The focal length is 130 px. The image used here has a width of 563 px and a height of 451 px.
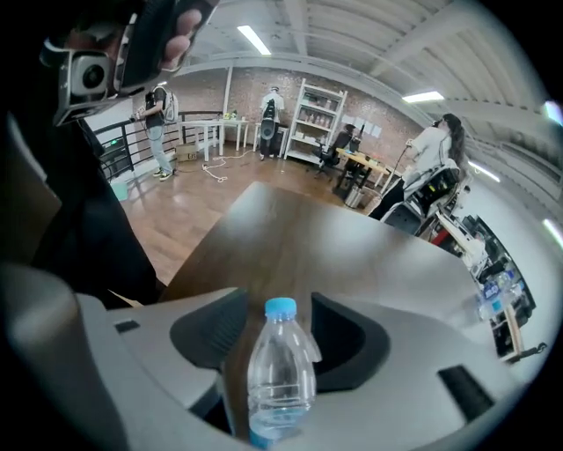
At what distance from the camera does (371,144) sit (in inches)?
124.28

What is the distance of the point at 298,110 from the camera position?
2.70 m

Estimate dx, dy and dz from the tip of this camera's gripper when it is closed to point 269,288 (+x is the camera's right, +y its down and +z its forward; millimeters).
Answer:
(-11, 38, 72)

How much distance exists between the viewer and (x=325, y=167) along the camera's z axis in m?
3.62

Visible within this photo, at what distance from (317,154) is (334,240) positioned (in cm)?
307.9

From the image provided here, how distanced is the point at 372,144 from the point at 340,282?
4.65 meters

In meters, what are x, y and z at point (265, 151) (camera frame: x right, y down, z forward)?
(-0.424, -1.858, 3.069)

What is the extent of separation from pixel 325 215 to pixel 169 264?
1.27 m

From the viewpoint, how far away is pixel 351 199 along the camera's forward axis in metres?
2.22

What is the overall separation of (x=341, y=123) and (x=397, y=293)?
4336mm

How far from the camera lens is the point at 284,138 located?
3.18 metres

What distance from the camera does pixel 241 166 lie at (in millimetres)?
2581

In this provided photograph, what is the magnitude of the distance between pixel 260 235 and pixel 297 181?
8.369ft

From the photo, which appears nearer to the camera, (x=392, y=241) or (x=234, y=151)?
(x=392, y=241)

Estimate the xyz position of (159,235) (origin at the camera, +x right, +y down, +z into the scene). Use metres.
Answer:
(-1.245, 0.110, 1.062)

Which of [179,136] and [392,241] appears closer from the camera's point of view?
[392,241]

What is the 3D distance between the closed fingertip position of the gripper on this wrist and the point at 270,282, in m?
0.09

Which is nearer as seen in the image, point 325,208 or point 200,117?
point 325,208

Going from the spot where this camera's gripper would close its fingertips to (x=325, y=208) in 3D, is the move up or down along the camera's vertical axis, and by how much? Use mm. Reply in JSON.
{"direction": "up", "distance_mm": 98}

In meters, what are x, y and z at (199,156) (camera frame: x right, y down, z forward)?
(-1.951, -1.613, 2.620)

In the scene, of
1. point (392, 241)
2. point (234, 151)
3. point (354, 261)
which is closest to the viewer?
point (354, 261)

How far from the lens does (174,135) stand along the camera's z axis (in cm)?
235.5

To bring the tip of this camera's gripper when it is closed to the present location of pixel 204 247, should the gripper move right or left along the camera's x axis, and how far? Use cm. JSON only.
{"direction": "left", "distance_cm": 12.3}

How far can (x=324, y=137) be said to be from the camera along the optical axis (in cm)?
316.6

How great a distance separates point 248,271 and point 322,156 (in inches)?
121.72

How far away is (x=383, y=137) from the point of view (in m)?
2.91

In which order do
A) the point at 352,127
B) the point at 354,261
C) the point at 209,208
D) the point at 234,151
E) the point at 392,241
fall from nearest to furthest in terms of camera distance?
the point at 354,261, the point at 392,241, the point at 209,208, the point at 352,127, the point at 234,151
